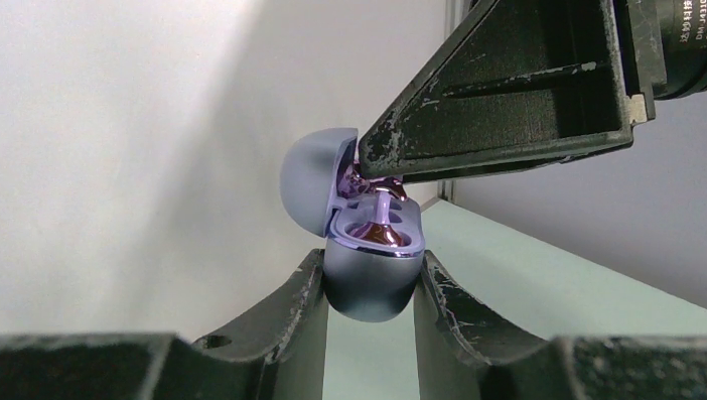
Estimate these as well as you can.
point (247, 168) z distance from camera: 599 millimetres.
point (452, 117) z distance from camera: 136 millimetres.
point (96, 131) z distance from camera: 459 millimetres.
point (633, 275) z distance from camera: 742 millimetres.
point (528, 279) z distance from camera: 705 millimetres.
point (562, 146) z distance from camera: 128 millimetres.
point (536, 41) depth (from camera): 135 millimetres.
